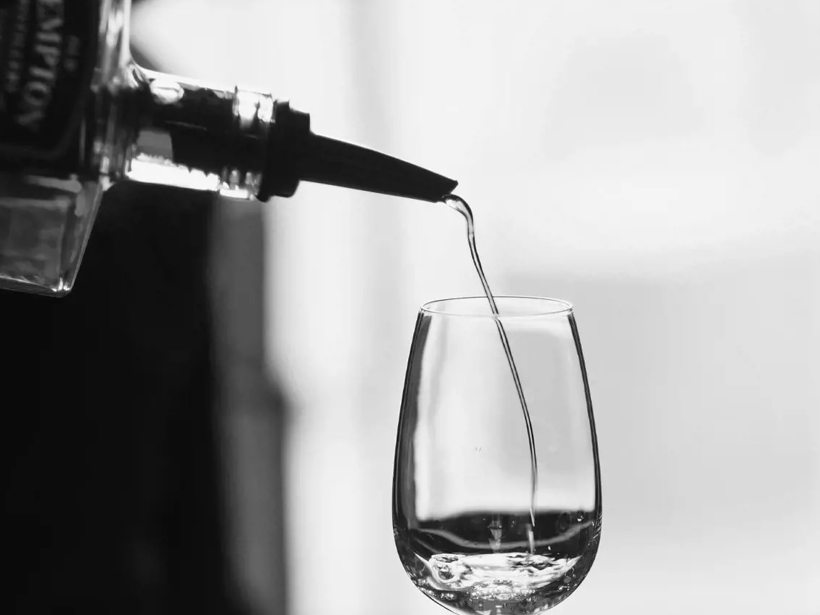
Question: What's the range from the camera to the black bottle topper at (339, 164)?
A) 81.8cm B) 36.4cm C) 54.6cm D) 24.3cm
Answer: A

